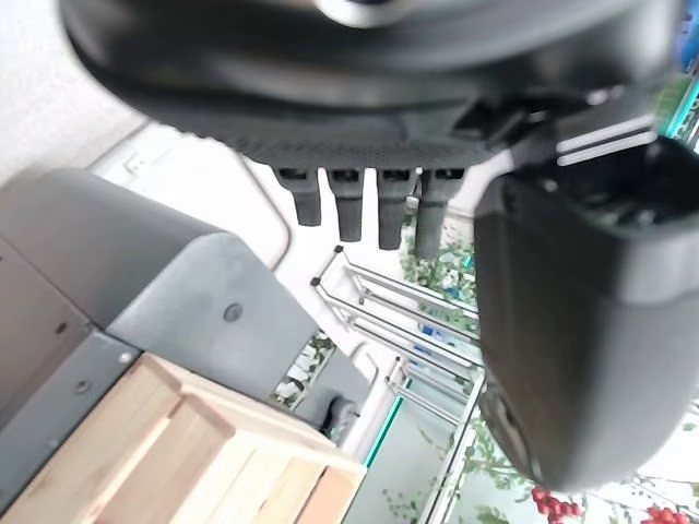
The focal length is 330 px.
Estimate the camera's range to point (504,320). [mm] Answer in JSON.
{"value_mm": 67}
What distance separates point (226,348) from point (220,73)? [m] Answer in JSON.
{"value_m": 0.370}
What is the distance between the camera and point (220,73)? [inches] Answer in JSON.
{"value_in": 2.0}
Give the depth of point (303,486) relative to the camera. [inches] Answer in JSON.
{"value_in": 21.9}
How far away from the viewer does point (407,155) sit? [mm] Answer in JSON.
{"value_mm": 70}
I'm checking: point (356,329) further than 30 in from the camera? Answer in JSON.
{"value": true}
